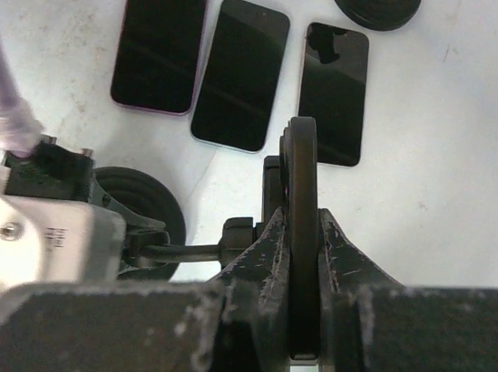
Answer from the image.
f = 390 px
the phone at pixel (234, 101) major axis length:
144 millimeters
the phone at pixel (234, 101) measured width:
67 millimeters
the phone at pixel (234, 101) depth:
368 millimeters
